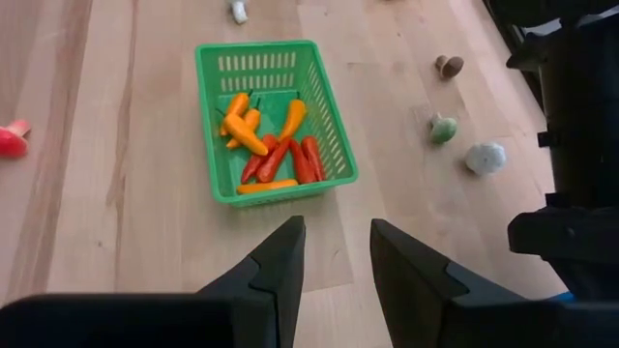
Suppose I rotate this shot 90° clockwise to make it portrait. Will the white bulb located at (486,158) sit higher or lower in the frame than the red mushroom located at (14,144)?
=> Lower.
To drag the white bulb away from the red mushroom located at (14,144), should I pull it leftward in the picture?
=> No.
